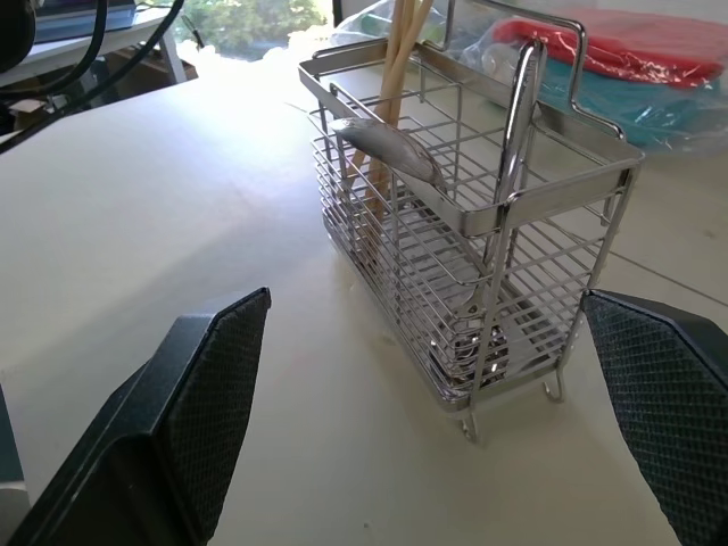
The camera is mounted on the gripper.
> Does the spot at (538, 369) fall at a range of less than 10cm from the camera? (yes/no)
no
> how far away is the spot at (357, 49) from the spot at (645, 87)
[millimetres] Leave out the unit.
302
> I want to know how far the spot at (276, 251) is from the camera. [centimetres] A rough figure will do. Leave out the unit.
38
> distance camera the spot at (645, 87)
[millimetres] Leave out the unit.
421
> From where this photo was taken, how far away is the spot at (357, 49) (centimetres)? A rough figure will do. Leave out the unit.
29
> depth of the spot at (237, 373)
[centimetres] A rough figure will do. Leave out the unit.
8
